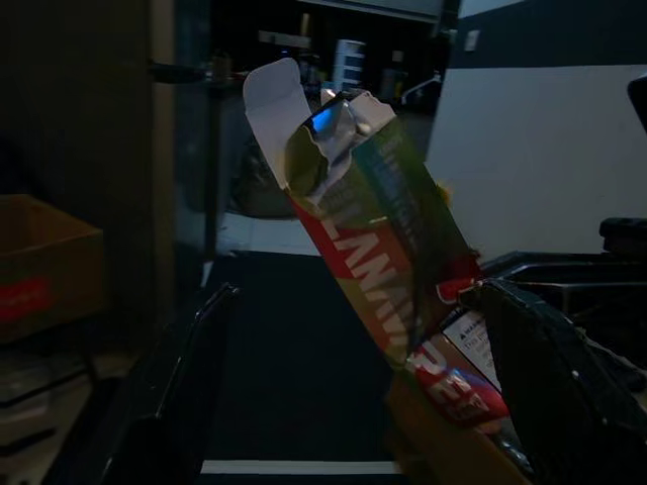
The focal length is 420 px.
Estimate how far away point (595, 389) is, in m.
0.068
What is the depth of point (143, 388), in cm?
6.7
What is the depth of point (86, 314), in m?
0.873
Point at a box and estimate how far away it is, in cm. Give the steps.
Position in the image: (68, 283)
Opposite edges: (53, 207), (53, 325)
Size in pixels = 325 − 207 = 118 px
Actual size ≈ 24.4 cm
Depth = focal length × actual size ÷ size in pixels = 420 × 24.4 ÷ 118 = 86.8 cm
